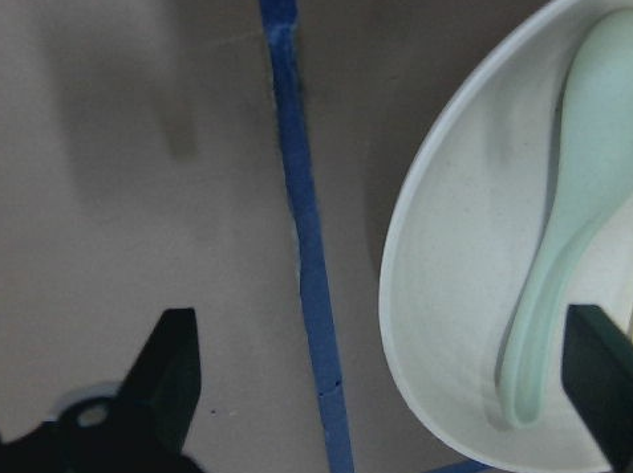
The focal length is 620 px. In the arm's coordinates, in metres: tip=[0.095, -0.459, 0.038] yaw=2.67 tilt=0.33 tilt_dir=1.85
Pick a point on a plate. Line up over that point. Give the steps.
Plate: pixel (471, 211)
Going straight down, the gripper lands at: (340, 231)
Offset right in the picture ≈ 0.045 m
Offset up in the picture ≈ 0.000 m
Picture right, in the arm's axes = (cos(yaw), sin(yaw)) = (cos(2.67), sin(2.67)) = (-0.891, 0.454)
Picture up, in the arm's axes = (-sin(yaw), cos(yaw)) = (-0.454, -0.891)
Move = offset right × picture right + offset up × picture up = 0.045 × (-0.891, 0.454) + 0.000 × (-0.454, -0.891) = (-0.040, 0.020) m
New position = tip + move = (0.095, -0.459) + (-0.040, 0.020) = (0.055, -0.439) m
Distance to move = √((-0.040)² + 0.020²) = 0.045 m
Lined up before moving (within 0.02 m)? 0.045 ≥ 0.02, so no
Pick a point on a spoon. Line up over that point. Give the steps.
Spoon: pixel (615, 109)
Going straight down, the gripper lands at: (340, 231)
Offset right in the picture ≈ 0.078 m
Offset up in the picture ≈ 0.040 m
Picture right, in the arm's axes = (cos(yaw), sin(yaw)) = (cos(2.67), sin(2.67)) = (-0.891, 0.454)
Picture up, in the arm's axes = (-sin(yaw), cos(yaw)) = (-0.454, -0.891)
Move = offset right × picture right + offset up × picture up = 0.078 × (-0.891, 0.454) + 0.040 × (-0.454, -0.891) = (-0.088, 0.000) m
New position = tip + move = (0.095, -0.459) + (-0.088, 0.000) = (0.007, -0.459) m
Distance to move = √((-0.088)² + 0.000²) = 0.088 m
Lined up before moving (within 0.02 m)? 0.088 ≥ 0.02, so no
